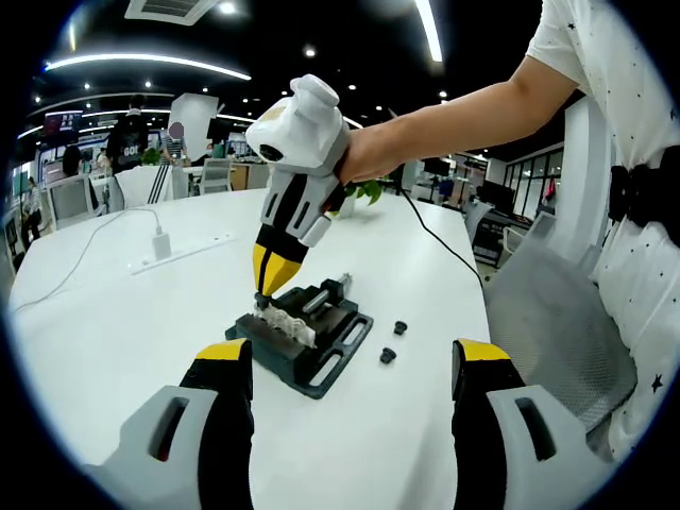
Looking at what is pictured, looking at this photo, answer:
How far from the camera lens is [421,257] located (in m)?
0.608

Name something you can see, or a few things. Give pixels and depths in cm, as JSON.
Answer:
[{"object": "dark stopper", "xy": [260, 303], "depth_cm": 21.3}]

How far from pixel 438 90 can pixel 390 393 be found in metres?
4.881

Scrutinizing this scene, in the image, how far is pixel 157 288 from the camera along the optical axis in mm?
266

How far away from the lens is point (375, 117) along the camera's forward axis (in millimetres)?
5271

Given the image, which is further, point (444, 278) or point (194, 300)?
point (444, 278)

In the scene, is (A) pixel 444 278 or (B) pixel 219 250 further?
(A) pixel 444 278

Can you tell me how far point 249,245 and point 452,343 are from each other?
460 millimetres

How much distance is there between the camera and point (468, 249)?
0.752 m

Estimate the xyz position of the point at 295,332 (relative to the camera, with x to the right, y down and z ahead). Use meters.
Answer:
(-0.051, 0.082, 0.205)

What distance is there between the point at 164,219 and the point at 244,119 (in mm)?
6071

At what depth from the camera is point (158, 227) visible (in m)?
0.323

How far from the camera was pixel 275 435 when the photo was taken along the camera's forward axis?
0.439ft

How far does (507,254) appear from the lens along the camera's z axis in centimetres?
239.0

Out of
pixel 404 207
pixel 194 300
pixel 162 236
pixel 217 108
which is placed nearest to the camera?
pixel 194 300

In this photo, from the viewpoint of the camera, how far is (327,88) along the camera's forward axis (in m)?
0.140

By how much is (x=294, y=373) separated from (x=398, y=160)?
0.751ft

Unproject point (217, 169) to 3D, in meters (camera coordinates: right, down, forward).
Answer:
(-1.785, -1.078, 2.557)
